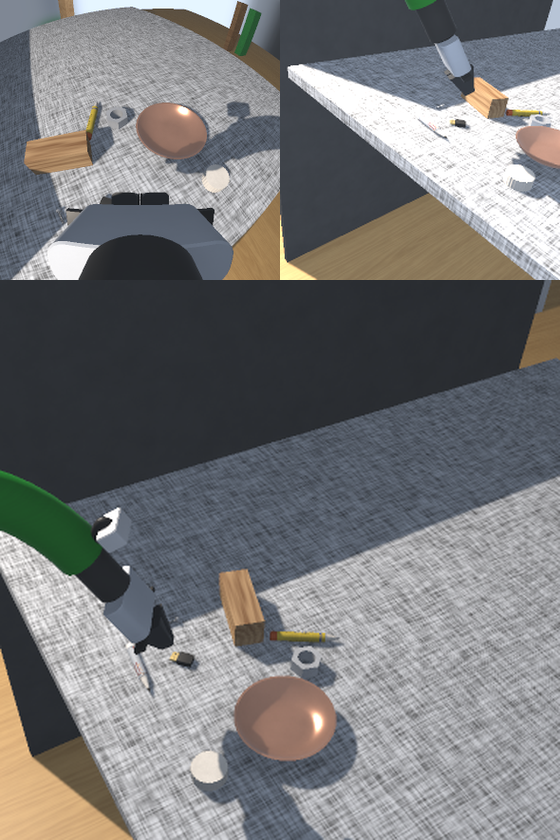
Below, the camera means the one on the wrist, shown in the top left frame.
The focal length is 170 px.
(1) How far does the camera sit from the cap at (215, 178)? In cm, please.
Solution: 25.8
(2) Quick check: how far is the point at (224, 136) from the bowl at (171, 130)? In cm, please.
Solution: 11.8
(3) How far is the block at (59, 153) from where the picture was taken? In cm, please.
Solution: 24.3
(4) Depth reading at the bowl at (171, 130)? In cm, please.
Solution: 33.1
(5) Which is farther out, the bolt at (60, 214) or the marker at (92, 120)?
Solution: marker
(6) which is nearer, the point at (178, 46) or the point at (279, 119)
Solution: point at (279, 119)
(7) So how far away from us is the nut at (114, 114) in this picture? In cm, please.
Solution: 34.2
